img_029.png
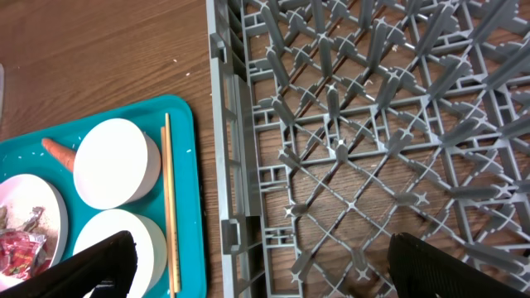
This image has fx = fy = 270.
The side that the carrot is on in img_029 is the left.
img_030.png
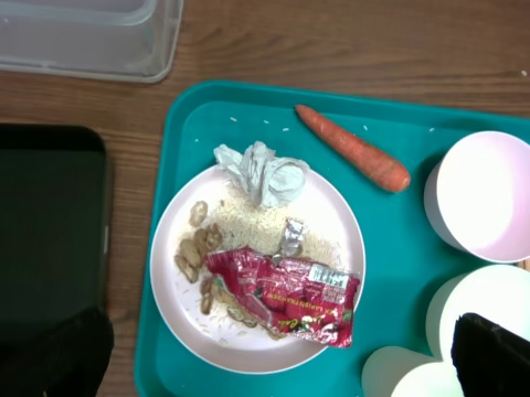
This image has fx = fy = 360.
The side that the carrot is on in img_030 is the right.
